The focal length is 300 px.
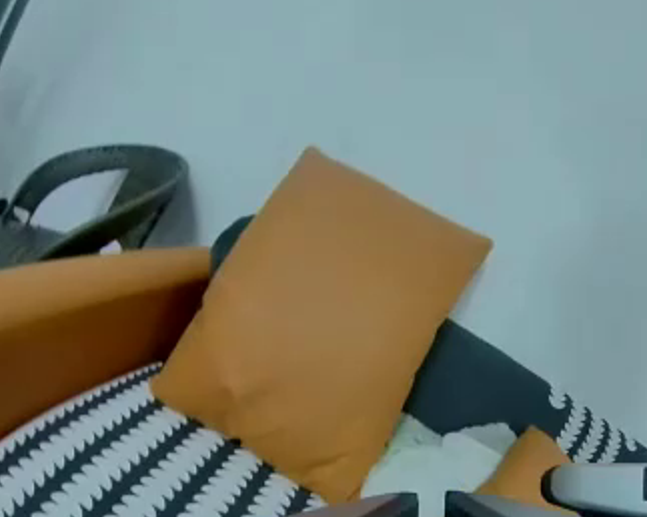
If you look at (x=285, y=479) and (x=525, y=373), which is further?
(x=525, y=373)

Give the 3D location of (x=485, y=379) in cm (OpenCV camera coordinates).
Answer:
(32.0, 23.8, 51.4)

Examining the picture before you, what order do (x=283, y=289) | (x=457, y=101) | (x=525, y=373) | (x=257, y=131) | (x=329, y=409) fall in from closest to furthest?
(x=329, y=409), (x=283, y=289), (x=525, y=373), (x=457, y=101), (x=257, y=131)

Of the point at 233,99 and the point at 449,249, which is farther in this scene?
the point at 233,99

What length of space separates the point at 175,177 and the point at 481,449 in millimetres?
890

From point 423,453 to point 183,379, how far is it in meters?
0.426

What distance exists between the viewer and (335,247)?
48.5 centimetres

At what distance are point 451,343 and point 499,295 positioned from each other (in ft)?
0.497

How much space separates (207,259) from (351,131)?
403 mm

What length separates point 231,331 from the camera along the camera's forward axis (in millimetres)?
431

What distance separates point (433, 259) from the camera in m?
0.480

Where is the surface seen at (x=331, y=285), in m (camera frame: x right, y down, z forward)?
(0.011, 0.039, 0.452)

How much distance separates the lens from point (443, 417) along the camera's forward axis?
50.7 centimetres

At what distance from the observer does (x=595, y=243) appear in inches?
18.98

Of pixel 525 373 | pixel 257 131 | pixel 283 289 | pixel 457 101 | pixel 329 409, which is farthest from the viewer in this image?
pixel 257 131

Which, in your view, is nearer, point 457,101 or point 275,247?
point 275,247

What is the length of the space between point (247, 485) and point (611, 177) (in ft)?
2.915

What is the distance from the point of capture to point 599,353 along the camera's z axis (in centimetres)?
46.5

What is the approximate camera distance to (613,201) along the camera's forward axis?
467 mm

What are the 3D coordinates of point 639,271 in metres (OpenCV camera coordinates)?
(0.668, -0.021, 0.435)

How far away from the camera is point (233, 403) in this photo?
400mm

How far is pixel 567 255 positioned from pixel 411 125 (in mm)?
434

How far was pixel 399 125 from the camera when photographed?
64.5 cm
